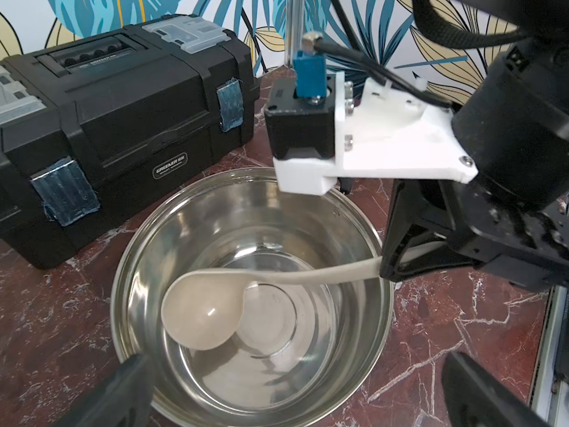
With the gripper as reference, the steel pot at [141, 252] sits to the left.
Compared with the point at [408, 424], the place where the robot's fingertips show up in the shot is higher.
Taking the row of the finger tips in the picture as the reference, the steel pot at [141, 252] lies above it.
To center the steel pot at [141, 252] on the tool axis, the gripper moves 15.4 cm to the left and 9.7 cm down.
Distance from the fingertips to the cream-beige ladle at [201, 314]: 25.3 cm.
